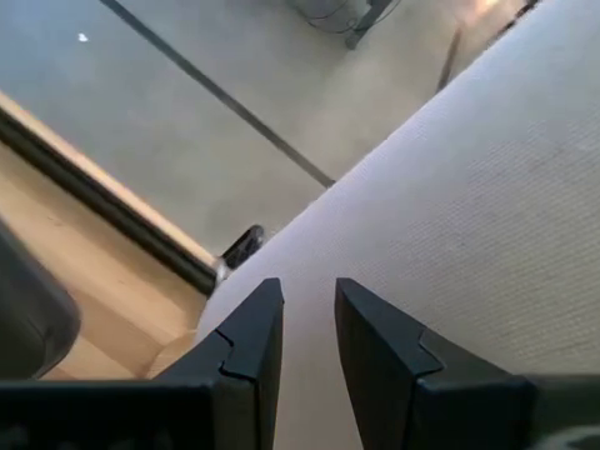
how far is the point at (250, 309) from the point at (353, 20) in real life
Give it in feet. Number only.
11.0
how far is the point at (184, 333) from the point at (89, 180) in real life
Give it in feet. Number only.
0.6
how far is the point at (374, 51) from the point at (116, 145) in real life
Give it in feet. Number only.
7.3
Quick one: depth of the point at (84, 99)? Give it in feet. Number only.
4.8
